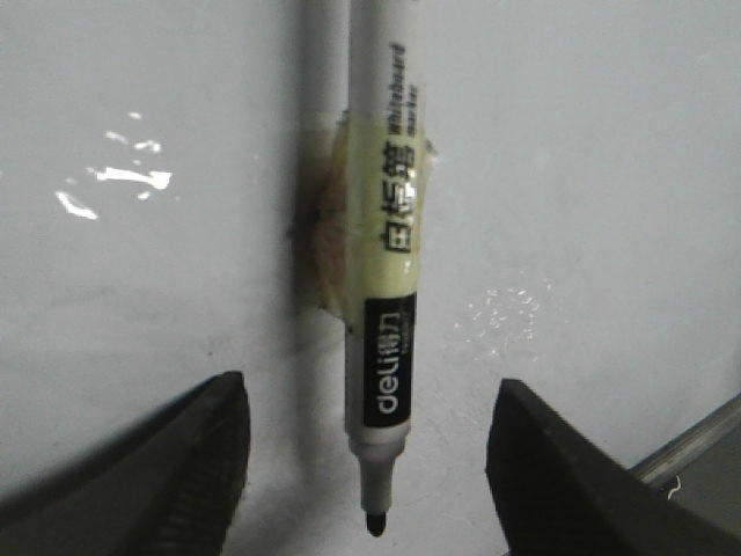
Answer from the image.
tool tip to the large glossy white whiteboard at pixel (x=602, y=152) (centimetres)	12.3
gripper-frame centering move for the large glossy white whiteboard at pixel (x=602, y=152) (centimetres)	right 7.7 and up 3.7
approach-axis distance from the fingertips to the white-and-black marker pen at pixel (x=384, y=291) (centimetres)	0.7
